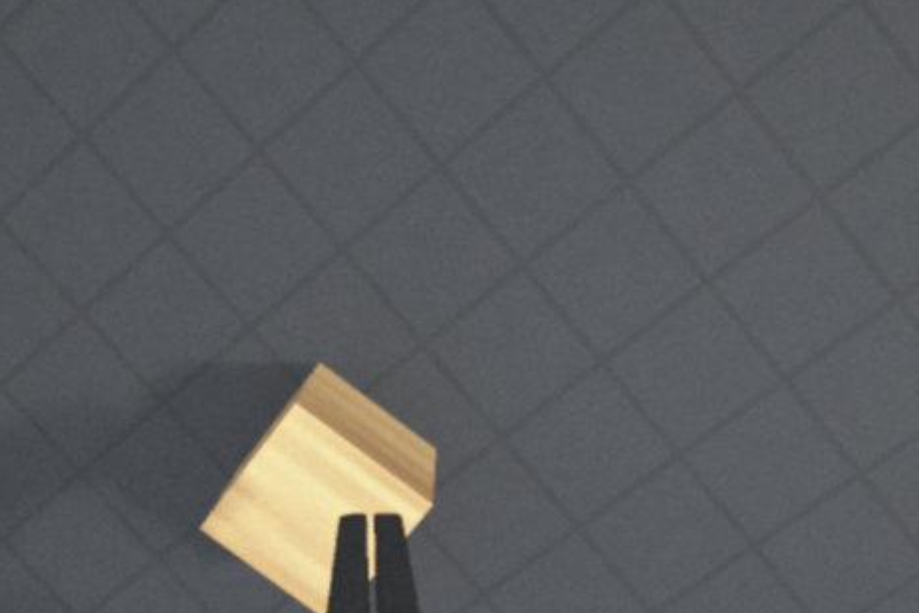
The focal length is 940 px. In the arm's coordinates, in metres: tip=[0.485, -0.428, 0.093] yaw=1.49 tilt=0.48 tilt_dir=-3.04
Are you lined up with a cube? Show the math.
Cube: at (318, 485)
Going straight down, the gripper lands at: (395, 416)
Error right in the picture ≈ -0.010 m
Error up in the picture ≈ -0.003 m
Picture right, in the arm's axes = (cos(yaw), sin(yaw)) = (cos(1.49), sin(1.49)) = (0.081, 0.997)
Picture up, in the arm's axes = (-sin(yaw), cos(yaw)) = (-0.997, 0.081)
Move = error right × picture right + error up × picture up = -0.010 × (0.081, 0.997) + (-0.003) × (-0.997, 0.081) = (0.002, -0.010) m
New position = tip + move = (0.485, -0.428) + (0.002, -0.010) = (0.487, -0.438) m
Distance to move = √(0.002² + (-0.010)²) = 0.010 m
Lined up (within 0.02 m)? 0.010 < 0.02, so yes
